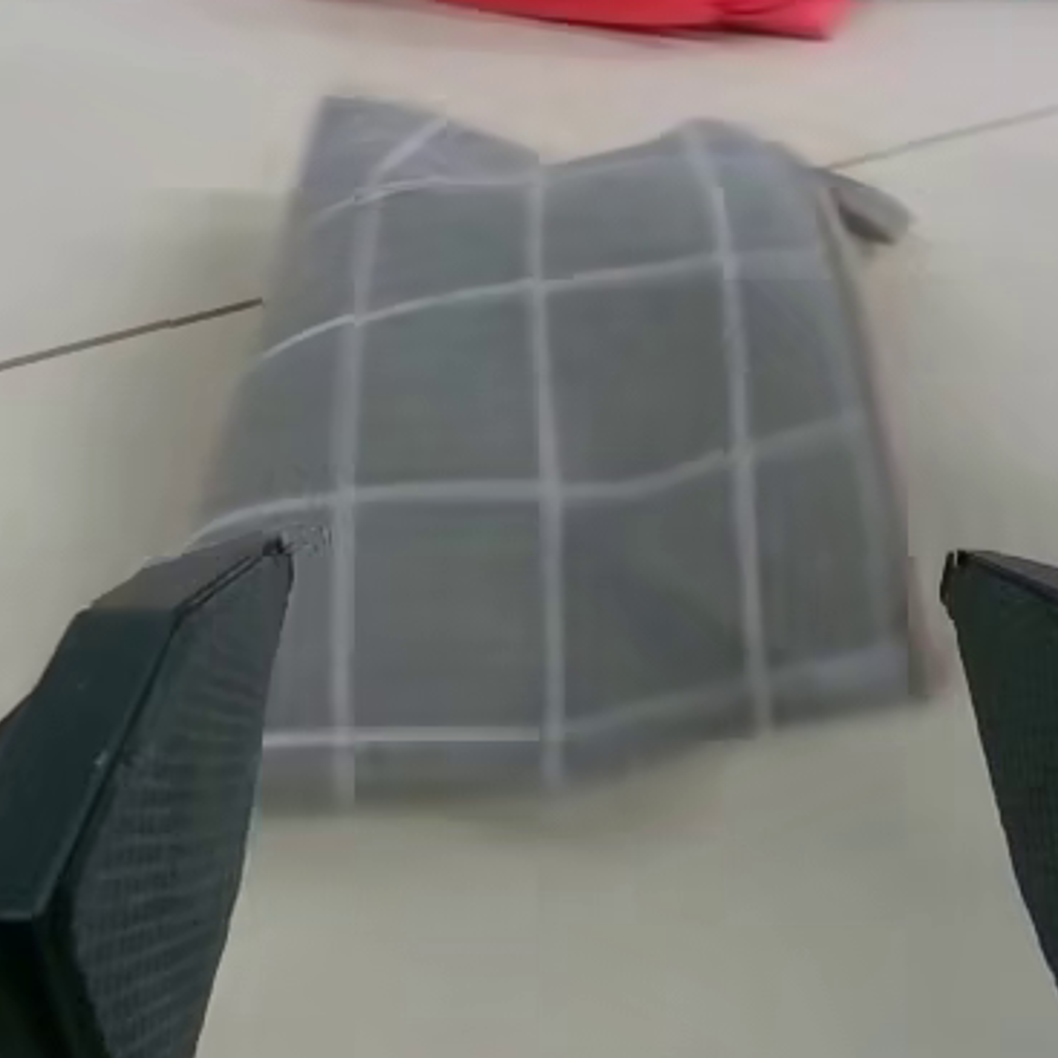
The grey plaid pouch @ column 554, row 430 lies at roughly 0.199 m from the camera.
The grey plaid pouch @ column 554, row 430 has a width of 0.114 m.
